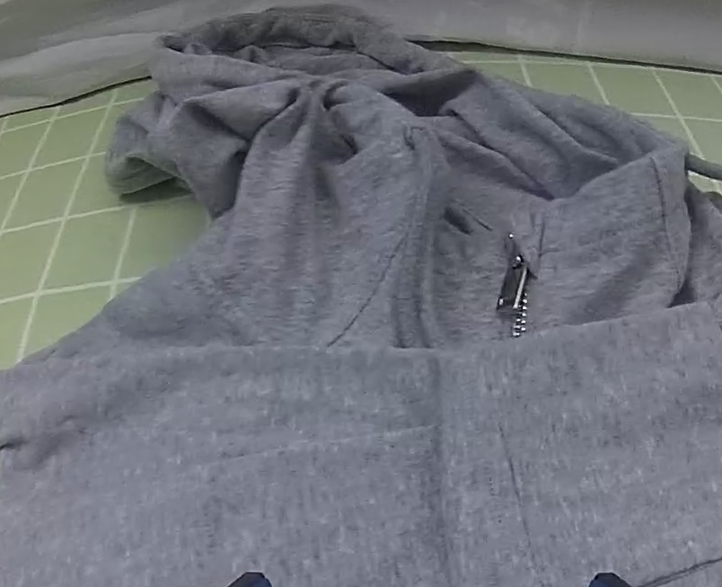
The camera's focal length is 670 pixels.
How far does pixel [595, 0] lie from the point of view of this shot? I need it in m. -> That's 0.334 m.
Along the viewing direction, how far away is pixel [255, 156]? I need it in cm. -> It's 23.5 cm away.
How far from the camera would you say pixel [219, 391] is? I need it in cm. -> Roughly 20.8 cm.
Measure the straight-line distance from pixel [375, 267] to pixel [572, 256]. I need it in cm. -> approx 6.4 cm
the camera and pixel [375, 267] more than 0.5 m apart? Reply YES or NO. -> NO
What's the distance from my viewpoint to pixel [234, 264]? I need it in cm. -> Approximately 22.2 cm.
